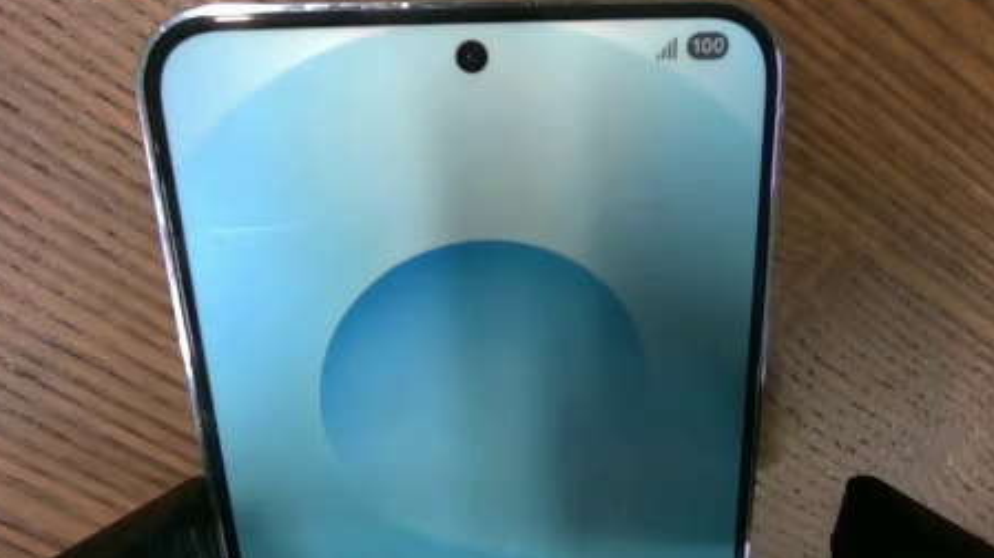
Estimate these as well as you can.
Does the extended centerline of the gripper come within 1 inch of the phone at (466, 178)? Reply YES or NO. Answer: NO.
Estimate depth: the phone at (466, 178). No need to be exact. Answer: About 3 inches.
